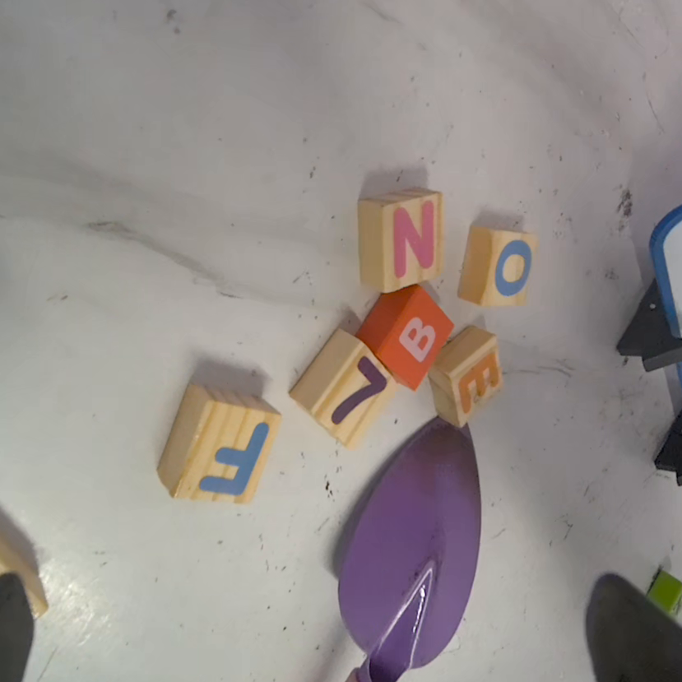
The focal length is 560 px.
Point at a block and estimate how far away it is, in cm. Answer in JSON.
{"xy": [342, 390], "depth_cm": 19.4}
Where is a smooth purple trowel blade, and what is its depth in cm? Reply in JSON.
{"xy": [419, 523], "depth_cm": 23.1}
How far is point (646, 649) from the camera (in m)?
0.08
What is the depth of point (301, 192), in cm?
18.3
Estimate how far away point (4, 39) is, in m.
0.13
